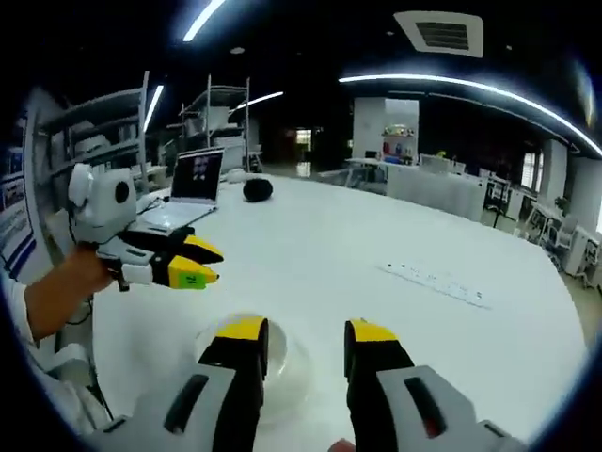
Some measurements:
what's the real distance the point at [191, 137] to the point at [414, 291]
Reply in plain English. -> The distance of the point at [191, 137] from the point at [414, 291] is about 134.7 in.
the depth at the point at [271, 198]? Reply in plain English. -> Measured from the camera, the point at [271, 198] is 35.2 in away.
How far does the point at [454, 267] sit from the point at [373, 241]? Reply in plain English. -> The distance separating the point at [373, 241] and the point at [454, 267] is roughly 9.3 in.
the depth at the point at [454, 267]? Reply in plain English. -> The point at [454, 267] has a depth from the camera of 15.0 in.
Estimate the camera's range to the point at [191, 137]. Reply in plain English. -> The camera's distance to the point at [191, 137] comes out to 101.7 in.
